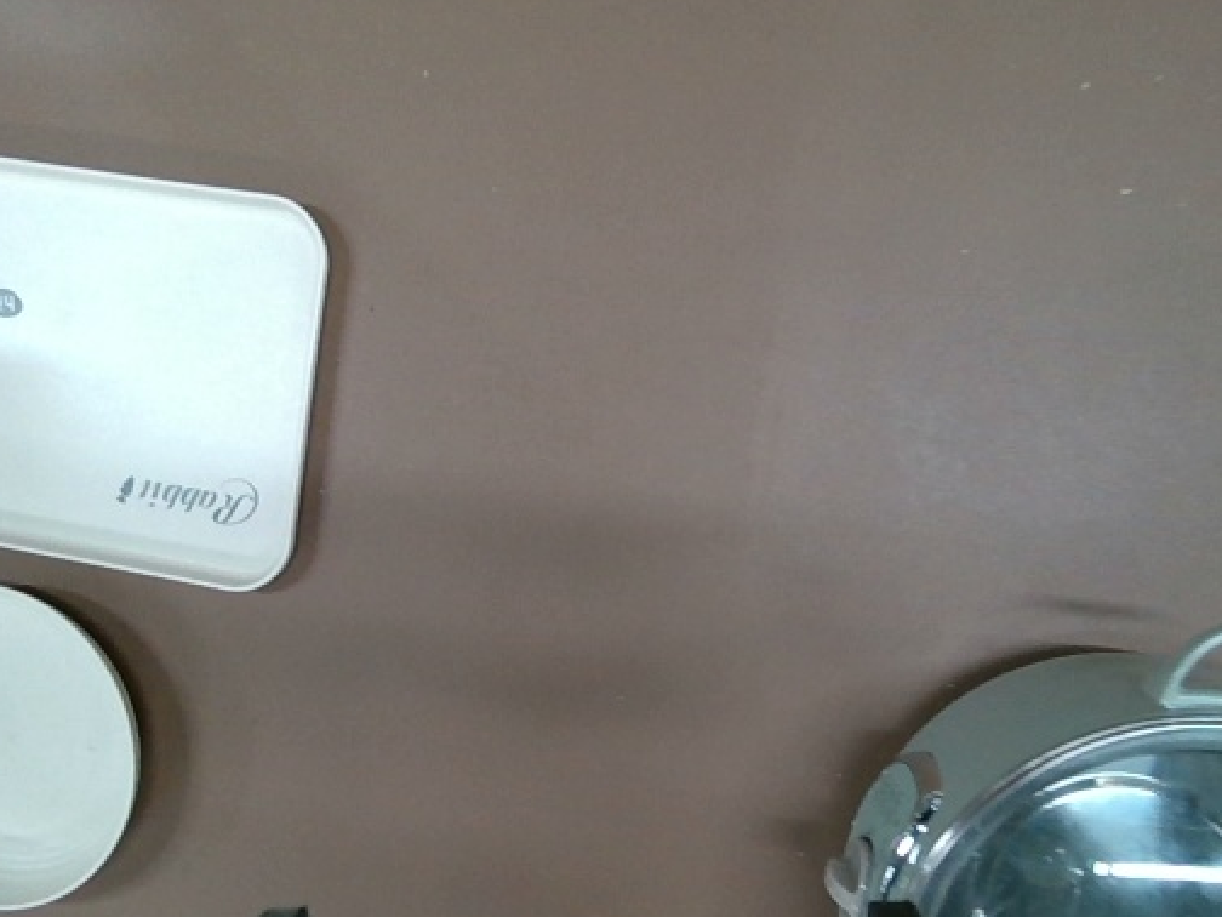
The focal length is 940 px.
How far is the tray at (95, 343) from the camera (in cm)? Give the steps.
Real size ≈ 22.2 cm
Edges: (53, 555), (107, 173)
Apparent size = √((107 − 53)² + (555 − 173)²) = 386 px
Depth = focal length × real size / apparent size = 940 × 22.2 / 386 = 54.1 cm
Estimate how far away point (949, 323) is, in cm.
47.6
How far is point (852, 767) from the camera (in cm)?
50.7
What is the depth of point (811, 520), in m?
0.496
